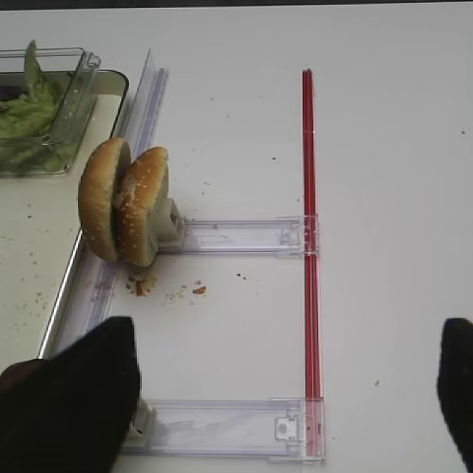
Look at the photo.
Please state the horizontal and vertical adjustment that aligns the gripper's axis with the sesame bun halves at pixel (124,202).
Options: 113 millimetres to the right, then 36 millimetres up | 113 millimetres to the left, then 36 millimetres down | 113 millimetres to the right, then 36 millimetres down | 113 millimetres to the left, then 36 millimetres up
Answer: 113 millimetres to the left, then 36 millimetres down
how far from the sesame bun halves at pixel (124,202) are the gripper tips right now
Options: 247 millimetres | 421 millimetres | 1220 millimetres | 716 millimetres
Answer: 247 millimetres
